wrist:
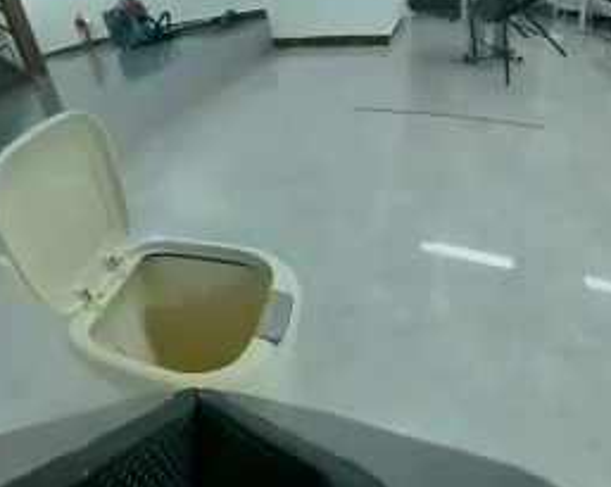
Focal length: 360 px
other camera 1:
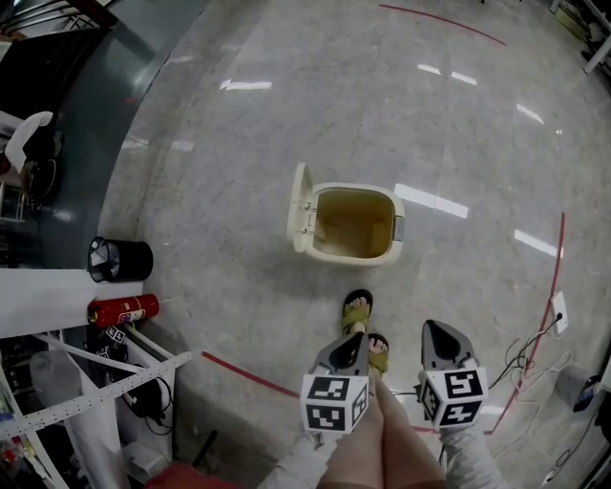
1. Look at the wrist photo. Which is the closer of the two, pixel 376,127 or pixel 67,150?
pixel 67,150
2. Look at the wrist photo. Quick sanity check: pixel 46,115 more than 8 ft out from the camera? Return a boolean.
false
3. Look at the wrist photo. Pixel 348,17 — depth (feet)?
approx. 8.7 ft
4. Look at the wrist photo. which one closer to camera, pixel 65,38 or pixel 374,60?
pixel 374,60
